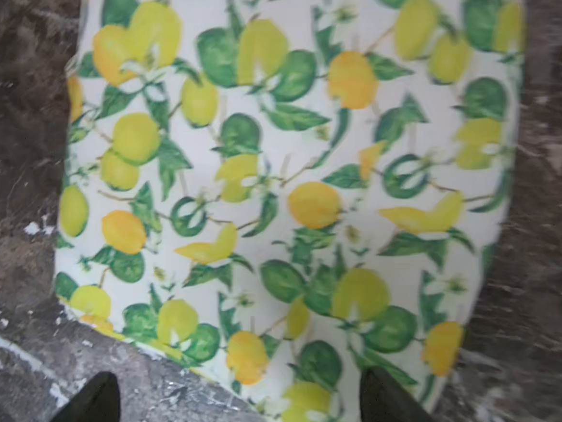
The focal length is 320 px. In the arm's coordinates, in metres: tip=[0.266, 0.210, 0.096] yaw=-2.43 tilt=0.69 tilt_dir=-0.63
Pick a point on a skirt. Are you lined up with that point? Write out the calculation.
Skirt: at (278, 166)
Going straight down, the gripper lands at: (262, 340)
Error right in the picture ~ 0.011 m
Error up in the picture ~ 0.076 m
Picture right, in the arm's axes = (cos(yaw), sin(yaw)) = (cos(-2.43), sin(-2.43)) = (-0.757, -0.653)
Picture up, in the arm's axes = (-sin(yaw), cos(yaw)) = (0.653, -0.757)
Move = error right * picture right + error up * picture up = 0.011 * (-0.757, -0.653) + 0.076 * (0.653, -0.757) = (0.041, -0.065) m
New position = tip + move = (0.266, 0.210) + (0.041, -0.065) = (0.307, 0.145) m
Length of the move = sqrt(0.041**2 + (-0.065)**2) = 0.077 m
Lined up (within 0.02 m)? 0.077 >= 0.02, so no
